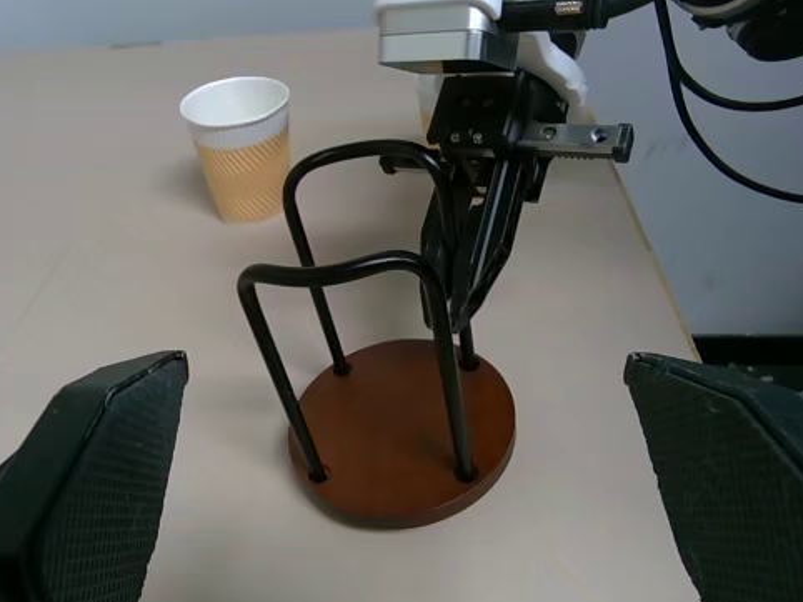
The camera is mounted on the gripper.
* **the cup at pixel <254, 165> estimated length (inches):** 3.8
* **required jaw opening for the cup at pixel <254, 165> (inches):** 2.3
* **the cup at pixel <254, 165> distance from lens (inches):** 16.6
